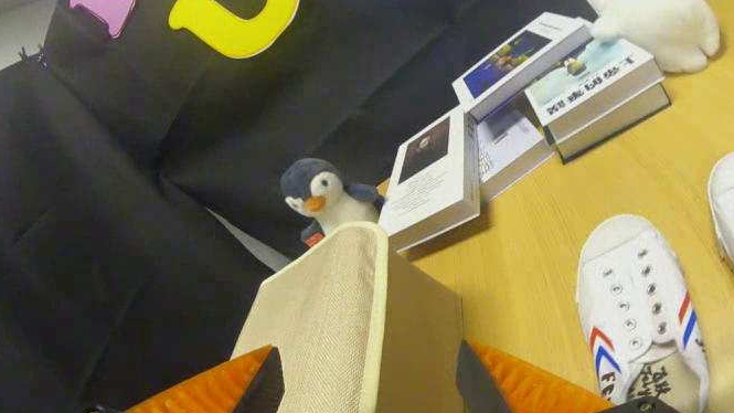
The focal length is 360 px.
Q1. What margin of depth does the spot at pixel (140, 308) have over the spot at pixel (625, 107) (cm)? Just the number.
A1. 47.7

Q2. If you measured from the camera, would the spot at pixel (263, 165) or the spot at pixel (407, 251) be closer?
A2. spot at pixel (407, 251)

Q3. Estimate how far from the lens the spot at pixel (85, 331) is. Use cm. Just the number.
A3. 64.3

